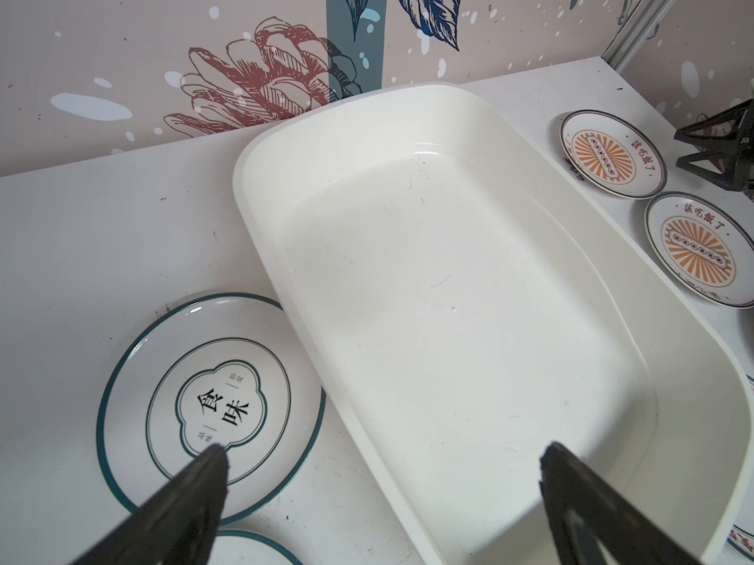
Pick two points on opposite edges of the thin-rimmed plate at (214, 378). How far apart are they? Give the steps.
Real size ≈ 18.4 cm
Opposite edges: (155, 322), (255, 509)
Apparent size = √((255 - 155)² + (509 - 322)²) = 212 px
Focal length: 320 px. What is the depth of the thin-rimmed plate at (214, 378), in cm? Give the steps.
Distance = focal length · real size / apparent size = 320 · 18.4 / 212 = 27.8 cm
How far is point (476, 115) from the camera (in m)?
0.40
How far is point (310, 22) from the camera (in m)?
0.39
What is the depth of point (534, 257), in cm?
40.3
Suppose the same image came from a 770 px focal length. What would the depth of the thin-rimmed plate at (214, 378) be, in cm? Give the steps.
Distance = focal length · real size / apparent size = 770 · 18.4 / 212 = 66.8 cm
